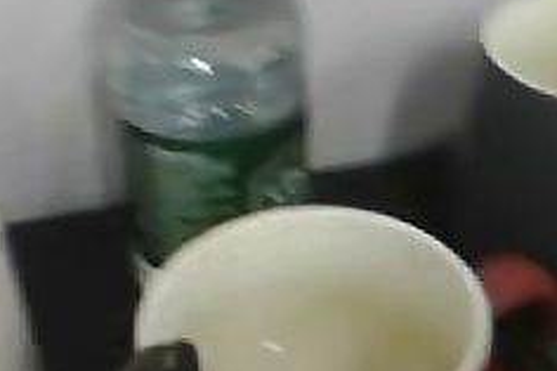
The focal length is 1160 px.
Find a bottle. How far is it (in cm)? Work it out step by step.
Location: (204, 50)
Edges: (111, 22), (299, 12)
Size in pixels = √((299 − 111)² + (22 − 12)²) = 188 px
Actual size ≈ 5.2 cm
Distance = focal length × actual size ÷ size in pixels = 1160 × 5.2 ÷ 188 = 32.1 cm
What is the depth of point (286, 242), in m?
0.276
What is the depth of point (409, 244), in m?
0.267
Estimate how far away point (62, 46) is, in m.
0.372
